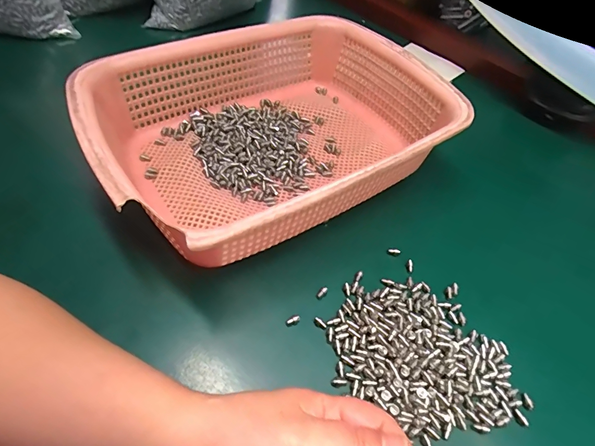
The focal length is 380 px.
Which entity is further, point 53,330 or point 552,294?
point 552,294

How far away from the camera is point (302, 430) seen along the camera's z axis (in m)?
0.16

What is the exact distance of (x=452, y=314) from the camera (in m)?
0.28

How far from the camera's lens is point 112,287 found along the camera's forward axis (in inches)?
11.77

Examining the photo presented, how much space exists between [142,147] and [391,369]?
283 mm

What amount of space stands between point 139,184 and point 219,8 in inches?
11.74

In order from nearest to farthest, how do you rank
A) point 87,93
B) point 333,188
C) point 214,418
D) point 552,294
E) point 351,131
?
point 214,418
point 333,188
point 87,93
point 552,294
point 351,131

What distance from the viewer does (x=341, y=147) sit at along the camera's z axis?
38.1 centimetres

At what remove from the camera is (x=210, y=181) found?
1.086 feet

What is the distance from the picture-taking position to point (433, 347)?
259 mm

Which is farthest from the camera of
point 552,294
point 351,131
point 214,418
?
point 351,131

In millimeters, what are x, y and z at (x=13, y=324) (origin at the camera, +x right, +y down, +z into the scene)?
(-145, 52, 193)

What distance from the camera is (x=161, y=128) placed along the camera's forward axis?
14.29 inches

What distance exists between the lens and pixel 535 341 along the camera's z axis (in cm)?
30.4

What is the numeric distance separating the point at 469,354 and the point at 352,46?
31.7 cm

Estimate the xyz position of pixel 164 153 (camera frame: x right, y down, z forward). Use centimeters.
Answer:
(-12.2, -6.4, 34.4)

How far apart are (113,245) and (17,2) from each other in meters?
0.32

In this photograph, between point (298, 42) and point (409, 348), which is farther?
point (298, 42)

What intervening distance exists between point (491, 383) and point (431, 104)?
0.24 m

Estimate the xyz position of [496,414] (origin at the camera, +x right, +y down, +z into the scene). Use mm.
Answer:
(127, 122, 239)

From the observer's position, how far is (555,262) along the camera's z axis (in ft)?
1.07
